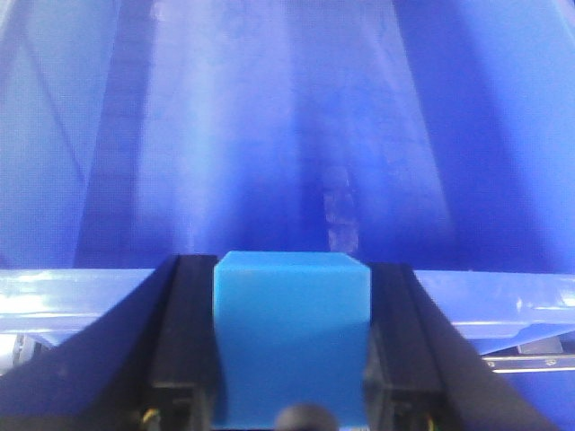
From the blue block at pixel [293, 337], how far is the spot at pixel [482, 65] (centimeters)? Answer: 35.6 centimetres
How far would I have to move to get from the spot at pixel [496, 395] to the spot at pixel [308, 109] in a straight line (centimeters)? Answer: 38.7 centimetres
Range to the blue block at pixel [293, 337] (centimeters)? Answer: 9.3 centimetres
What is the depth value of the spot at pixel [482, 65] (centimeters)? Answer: 37.3 centimetres
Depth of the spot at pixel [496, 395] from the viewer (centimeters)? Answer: 6.6 centimetres
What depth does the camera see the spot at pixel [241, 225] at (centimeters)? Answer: 36.1 centimetres
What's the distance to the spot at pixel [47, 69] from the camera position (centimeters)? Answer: 25.7 centimetres
